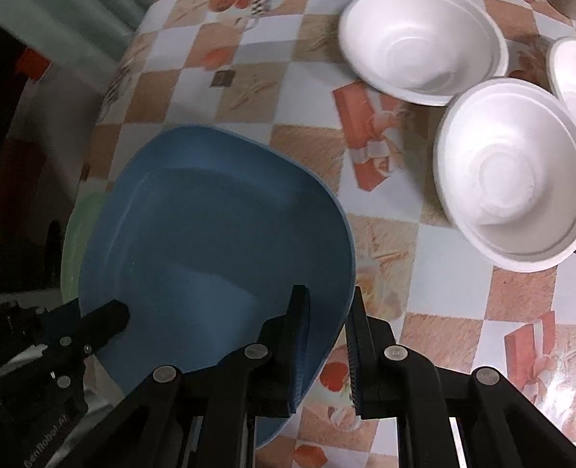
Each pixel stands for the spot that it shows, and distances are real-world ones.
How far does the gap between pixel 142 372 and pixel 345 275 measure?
0.411ft

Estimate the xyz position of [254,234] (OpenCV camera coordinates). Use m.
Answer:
(-0.016, 0.000, 0.142)

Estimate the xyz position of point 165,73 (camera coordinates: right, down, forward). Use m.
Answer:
(-0.143, -0.175, 0.279)

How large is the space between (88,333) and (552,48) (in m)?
0.372

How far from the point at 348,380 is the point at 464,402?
16.5 cm

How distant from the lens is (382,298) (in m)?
0.205

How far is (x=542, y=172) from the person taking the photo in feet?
0.549

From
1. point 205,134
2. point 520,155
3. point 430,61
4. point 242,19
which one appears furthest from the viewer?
point 242,19

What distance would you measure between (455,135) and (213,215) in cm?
15.2

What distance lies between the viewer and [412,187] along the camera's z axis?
204mm

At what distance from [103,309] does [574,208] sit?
0.311 metres

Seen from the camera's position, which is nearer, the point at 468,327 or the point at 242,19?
the point at 468,327

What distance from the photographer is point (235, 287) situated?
14.4 cm

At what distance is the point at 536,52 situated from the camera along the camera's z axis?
0.172m

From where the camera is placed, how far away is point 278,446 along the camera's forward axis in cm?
21.8

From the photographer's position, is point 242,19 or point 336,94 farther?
point 242,19

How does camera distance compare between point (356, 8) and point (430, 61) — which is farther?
point (430, 61)

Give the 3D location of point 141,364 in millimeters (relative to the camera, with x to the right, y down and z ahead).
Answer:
(-85, 74, 143)

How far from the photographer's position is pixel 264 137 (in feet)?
0.786

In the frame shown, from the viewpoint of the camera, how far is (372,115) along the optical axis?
0.216m

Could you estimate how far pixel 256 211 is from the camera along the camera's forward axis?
0.142 metres

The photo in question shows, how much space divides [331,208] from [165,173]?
0.321 ft

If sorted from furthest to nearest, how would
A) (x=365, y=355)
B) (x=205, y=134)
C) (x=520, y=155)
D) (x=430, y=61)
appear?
(x=430, y=61)
(x=520, y=155)
(x=205, y=134)
(x=365, y=355)
